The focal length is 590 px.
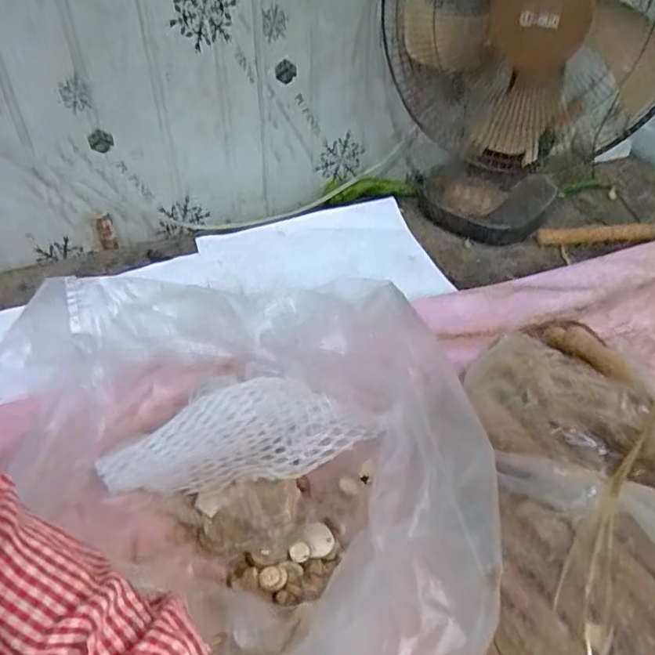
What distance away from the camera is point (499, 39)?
778 mm

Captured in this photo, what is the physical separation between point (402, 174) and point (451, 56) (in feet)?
0.698

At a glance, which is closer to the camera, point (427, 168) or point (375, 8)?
point (375, 8)

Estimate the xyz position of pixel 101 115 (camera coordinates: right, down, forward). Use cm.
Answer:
(-27.7, -26.0, 72.6)

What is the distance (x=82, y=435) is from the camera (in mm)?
579

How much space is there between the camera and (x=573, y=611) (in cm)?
42.9

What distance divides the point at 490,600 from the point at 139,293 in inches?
17.04

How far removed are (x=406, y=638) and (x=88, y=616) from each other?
0.184 metres

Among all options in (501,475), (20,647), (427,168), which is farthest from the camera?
(427,168)

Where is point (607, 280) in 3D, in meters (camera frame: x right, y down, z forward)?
(0.415, -0.070, 0.878)

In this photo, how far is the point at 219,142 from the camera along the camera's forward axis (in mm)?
836

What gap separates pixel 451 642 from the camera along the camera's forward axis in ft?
1.242

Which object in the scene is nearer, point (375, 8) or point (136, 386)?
point (136, 386)

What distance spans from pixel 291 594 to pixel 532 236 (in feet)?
2.185

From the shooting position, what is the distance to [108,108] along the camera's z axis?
2.354 ft

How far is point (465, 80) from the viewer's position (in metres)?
0.915

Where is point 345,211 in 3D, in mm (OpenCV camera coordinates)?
(29, -192, 976)

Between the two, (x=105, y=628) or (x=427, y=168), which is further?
(x=427, y=168)

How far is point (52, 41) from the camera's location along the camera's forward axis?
0.608 meters

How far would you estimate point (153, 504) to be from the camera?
1.892 feet

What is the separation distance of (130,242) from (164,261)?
0.078 meters

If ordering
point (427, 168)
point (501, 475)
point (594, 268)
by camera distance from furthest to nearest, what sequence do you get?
point (427, 168) → point (594, 268) → point (501, 475)

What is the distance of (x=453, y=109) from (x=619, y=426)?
0.642 metres
